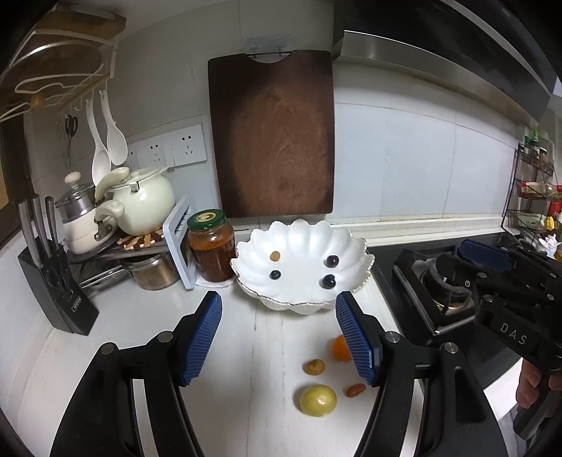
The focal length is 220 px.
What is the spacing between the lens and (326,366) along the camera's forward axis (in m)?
0.287

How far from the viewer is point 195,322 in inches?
3.44

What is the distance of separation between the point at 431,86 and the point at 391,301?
0.565 metres

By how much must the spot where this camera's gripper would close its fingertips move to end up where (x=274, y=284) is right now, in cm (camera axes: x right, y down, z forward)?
(-0.8, 6.1, 31.5)

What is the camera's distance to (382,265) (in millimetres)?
473

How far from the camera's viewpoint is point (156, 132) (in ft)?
1.408

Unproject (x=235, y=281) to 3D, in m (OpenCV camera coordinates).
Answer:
(-0.097, 0.095, 0.475)

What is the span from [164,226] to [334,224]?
0.423 metres

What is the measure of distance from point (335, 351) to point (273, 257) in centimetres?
27.6

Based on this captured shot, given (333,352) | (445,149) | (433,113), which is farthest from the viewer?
(445,149)

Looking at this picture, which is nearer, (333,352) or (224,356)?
(333,352)

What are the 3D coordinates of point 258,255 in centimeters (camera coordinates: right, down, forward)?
(-4.7, 3.9, 50.3)

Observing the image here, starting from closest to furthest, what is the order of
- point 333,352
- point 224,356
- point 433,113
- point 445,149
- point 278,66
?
point 333,352 → point 224,356 → point 278,66 → point 433,113 → point 445,149

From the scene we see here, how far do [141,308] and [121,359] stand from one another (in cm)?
43.7

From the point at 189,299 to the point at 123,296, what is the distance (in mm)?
203

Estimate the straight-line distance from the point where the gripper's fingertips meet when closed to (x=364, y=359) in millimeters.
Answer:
70

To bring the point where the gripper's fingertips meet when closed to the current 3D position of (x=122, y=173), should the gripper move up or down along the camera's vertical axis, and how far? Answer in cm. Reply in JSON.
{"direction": "up", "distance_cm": 15.9}

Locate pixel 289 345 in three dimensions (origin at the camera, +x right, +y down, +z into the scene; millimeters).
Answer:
(19, 177, 327)

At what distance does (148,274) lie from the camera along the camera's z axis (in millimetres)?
419

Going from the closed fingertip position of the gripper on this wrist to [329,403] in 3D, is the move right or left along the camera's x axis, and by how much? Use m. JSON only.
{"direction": "right", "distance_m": 0.063}

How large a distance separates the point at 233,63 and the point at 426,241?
687 mm

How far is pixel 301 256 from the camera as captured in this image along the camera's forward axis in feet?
1.725

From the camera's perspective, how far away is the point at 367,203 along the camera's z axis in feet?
1.792

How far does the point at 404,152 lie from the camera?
46.8cm

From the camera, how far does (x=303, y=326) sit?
36.0 centimetres

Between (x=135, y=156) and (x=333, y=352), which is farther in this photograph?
(x=135, y=156)

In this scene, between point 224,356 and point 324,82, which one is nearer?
point 224,356
